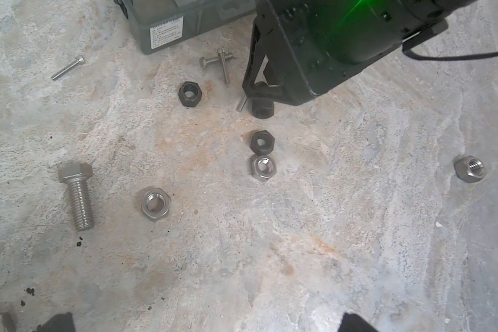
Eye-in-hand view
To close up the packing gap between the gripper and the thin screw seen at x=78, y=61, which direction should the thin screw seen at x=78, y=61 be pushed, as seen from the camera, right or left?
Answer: Right.
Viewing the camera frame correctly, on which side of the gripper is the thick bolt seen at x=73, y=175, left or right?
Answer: Left.
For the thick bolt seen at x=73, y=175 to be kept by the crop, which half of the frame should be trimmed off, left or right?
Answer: Right.
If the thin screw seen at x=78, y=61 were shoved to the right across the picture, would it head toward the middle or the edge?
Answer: The middle.
